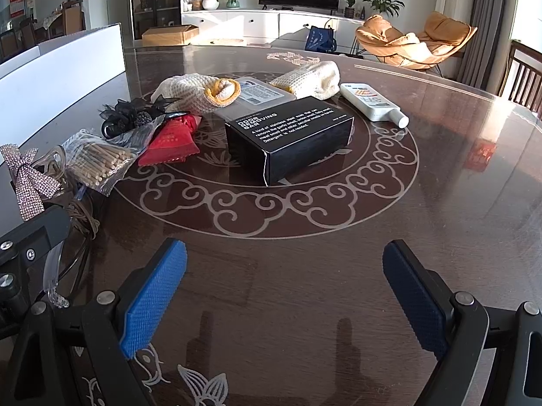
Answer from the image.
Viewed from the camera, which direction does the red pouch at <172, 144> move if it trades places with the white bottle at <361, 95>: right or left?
right
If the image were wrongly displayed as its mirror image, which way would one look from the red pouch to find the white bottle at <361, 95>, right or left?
left
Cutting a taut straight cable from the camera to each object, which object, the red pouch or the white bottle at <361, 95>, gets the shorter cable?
the red pouch
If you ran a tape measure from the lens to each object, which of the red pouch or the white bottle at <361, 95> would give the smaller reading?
the red pouch
